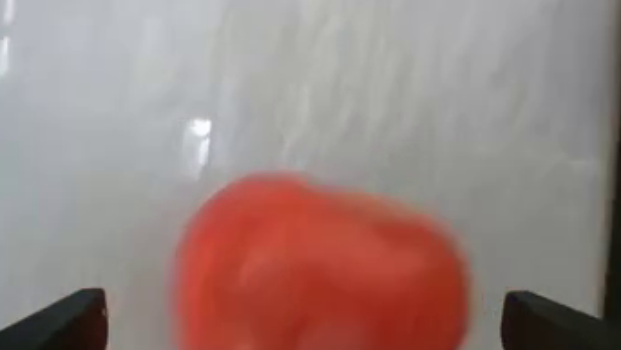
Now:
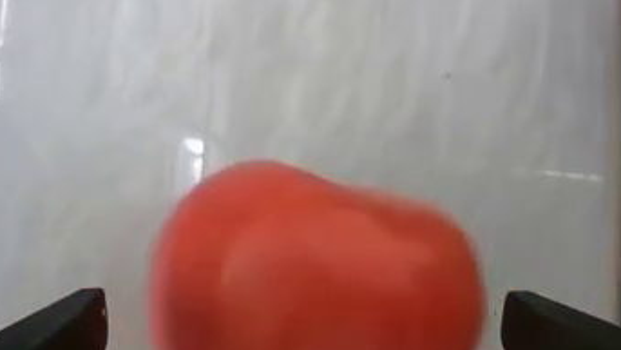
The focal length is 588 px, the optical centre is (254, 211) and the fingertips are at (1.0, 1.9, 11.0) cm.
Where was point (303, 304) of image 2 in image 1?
[309, 306]
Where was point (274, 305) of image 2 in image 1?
[280, 306]
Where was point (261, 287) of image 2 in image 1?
[269, 291]
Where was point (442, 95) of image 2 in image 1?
[444, 105]
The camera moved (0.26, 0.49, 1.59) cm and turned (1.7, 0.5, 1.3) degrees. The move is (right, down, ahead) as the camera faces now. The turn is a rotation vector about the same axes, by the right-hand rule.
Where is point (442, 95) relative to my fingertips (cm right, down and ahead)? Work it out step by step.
Same point in image 1: (444, 105)
Lens distortion: small
Corrected for the turn = (444, 105) rotated by (-1.7, -0.5, -1.3) degrees = (435, 119)
Shift in y = 119 − 95 = 24 px
Pixels from centre = 119 − 211 = -92 px
Depth = (focal length × move down − pixels from centre × move ahead) ÷ shift = (588 × 0.49 − (-92) × 1.59) ÷ 24 = (288.12 − (-146.28)) ÷ 24 = 434.4 ÷ 24 = 18.1 cm
Right of the camera = (x − centre x) × depth ÷ focal length = (442 − 254) × 18.1 ÷ 588 = 5.8 cm
Down from the camera = (y − centre y) × depth ÷ focal length = (95 − 211) × 18.1 ÷ 588 = -3.6 cm
From the fingertips = (right, down, depth) − fingertips = (5.8, -3.6, 18.1) − (1.0, 1.9, 11.0) = (4.8, -5.5, 7.1) cm
Between the fingers? no
